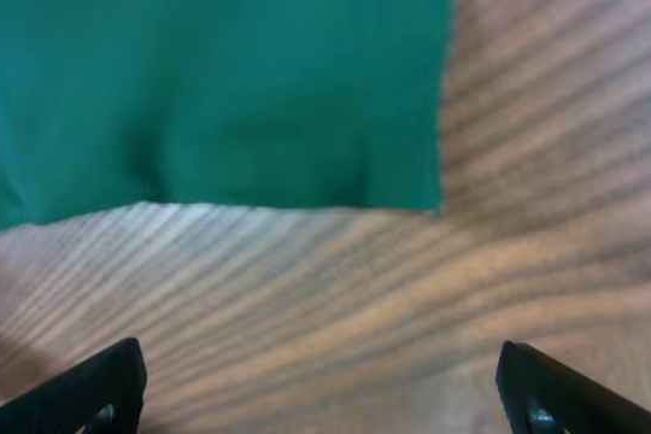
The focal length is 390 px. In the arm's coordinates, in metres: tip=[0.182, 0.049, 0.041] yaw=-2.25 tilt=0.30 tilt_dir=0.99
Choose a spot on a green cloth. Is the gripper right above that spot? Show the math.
Green cloth: at (217, 101)
Going straight down, the gripper lands at: (375, 249)
Offset right in the image ≈ -0.057 m
Offset up in the image ≈ 0.049 m
Image right, in the arm's axes = (cos(yaw), sin(yaw)) = (cos(-2.25), sin(-2.25)) = (-0.628, -0.778)
Image up, in the arm's axes = (-sin(yaw), cos(yaw)) = (0.778, -0.628)
Move = offset right × image right + offset up × image up = -0.057 × (-0.628, -0.778) + 0.049 × (0.778, -0.628) = (0.074, 0.014) m
Goal = tip + move = (0.182, 0.049) + (0.074, 0.014) = (0.256, 0.063) m
Length of the move = √(0.074² + 0.014²) = 0.075 m
Lined up (within 0.02 m)? 0.075 ≥ 0.02, so no
